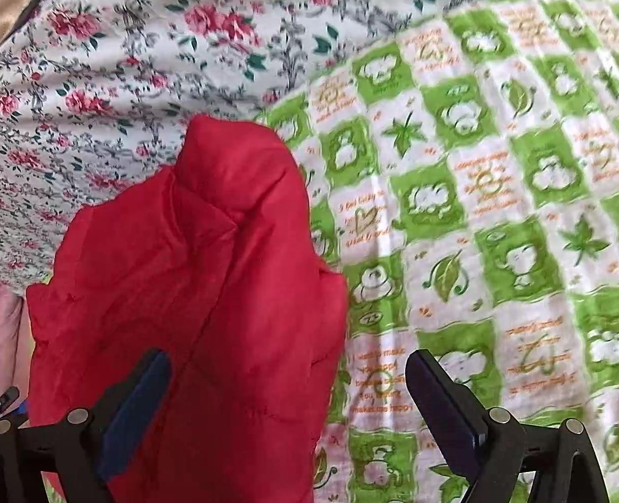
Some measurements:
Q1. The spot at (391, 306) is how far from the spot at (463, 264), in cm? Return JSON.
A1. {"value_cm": 4.3}

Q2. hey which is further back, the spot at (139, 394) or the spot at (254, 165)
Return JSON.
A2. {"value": "spot at (254, 165)"}

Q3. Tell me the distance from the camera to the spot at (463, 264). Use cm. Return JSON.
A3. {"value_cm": 14.0}

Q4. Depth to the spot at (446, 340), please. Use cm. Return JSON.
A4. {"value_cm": 12.9}

